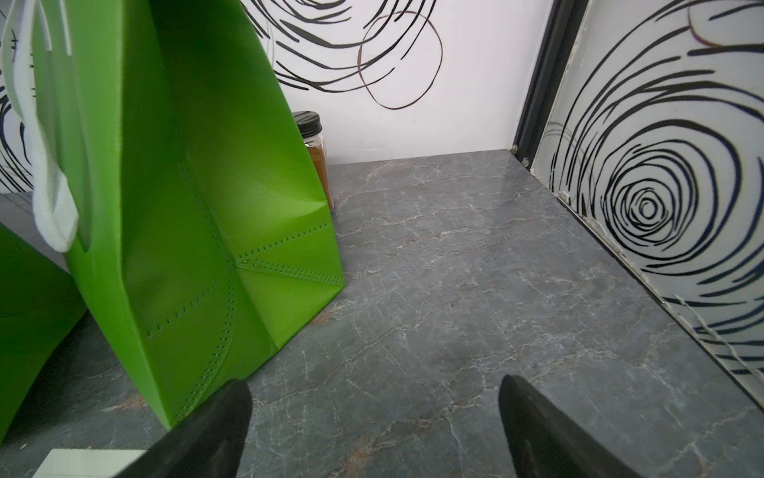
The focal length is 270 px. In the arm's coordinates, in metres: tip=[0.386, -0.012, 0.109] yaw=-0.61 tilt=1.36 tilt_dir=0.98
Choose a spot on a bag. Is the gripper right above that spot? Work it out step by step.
Bag: at (203, 256)
Going straight down, the gripper lands at: (386, 471)
Gap right in the image ≈ -0.089 m
Gap up in the image ≈ 0.058 m
Image right, in the arm's axes = (cos(yaw), sin(yaw)) = (cos(-0.61), sin(-0.61)) = (0.820, -0.573)
Image up, in the arm's axes = (-sin(yaw), cos(yaw)) = (0.573, 0.820)
Move = gap right * image right + gap up * image up = -0.089 * (0.820, -0.573) + 0.058 * (0.573, 0.820) = (-0.040, 0.099) m
Target = tip + move = (0.386, -0.012) + (-0.040, 0.099) = (0.346, 0.087) m
Length of the move = sqrt((-0.040)^2 + 0.099^2) = 0.107 m
Lined up (within 0.02 m)? 0.107 >= 0.02, so no
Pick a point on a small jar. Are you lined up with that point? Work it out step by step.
Small jar: at (314, 126)
Going straight down, the gripper lands at: (386, 471)
Gap right in the image ≈ -0.067 m
Gap up in the image ≈ 0.246 m
Image right, in the arm's axes = (cos(yaw), sin(yaw)) = (cos(-0.61), sin(-0.61)) = (0.820, -0.573)
Image up, in the arm's axes = (-sin(yaw), cos(yaw)) = (0.573, 0.820)
Move = gap right * image right + gap up * image up = -0.067 * (0.820, -0.573) + 0.246 * (0.573, 0.820) = (0.086, 0.240) m
Target = tip + move = (0.386, -0.012) + (0.086, 0.240) = (0.472, 0.228) m
Length of the move = sqrt(0.086^2 + 0.240^2) = 0.255 m
Lined up (within 0.02 m)? 0.255 >= 0.02, so no
